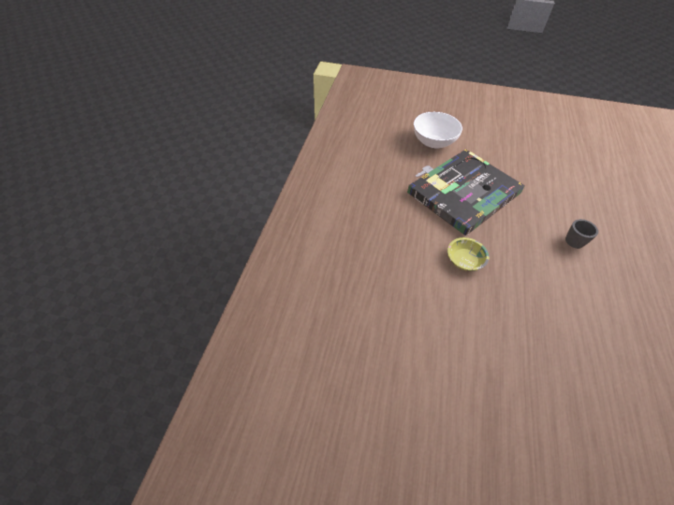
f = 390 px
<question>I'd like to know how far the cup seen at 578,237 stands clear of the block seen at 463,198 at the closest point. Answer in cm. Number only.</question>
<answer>12.3</answer>
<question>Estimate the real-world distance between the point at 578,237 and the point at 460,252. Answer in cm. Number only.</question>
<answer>21.9</answer>
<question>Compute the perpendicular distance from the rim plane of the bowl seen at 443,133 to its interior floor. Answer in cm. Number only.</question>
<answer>4.4</answer>
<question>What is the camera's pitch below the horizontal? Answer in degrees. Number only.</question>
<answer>53</answer>
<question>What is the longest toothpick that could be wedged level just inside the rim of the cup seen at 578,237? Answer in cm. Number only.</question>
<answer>3.8</answer>
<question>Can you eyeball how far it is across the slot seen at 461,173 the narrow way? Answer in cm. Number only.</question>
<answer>5.1</answer>
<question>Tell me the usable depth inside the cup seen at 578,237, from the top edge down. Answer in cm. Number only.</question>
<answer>3.5</answer>
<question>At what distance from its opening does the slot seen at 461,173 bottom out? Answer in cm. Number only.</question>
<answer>0.4</answer>
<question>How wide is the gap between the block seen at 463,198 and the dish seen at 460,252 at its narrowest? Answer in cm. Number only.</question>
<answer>2.0</answer>
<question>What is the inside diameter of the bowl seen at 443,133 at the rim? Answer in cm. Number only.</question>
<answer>10.8</answer>
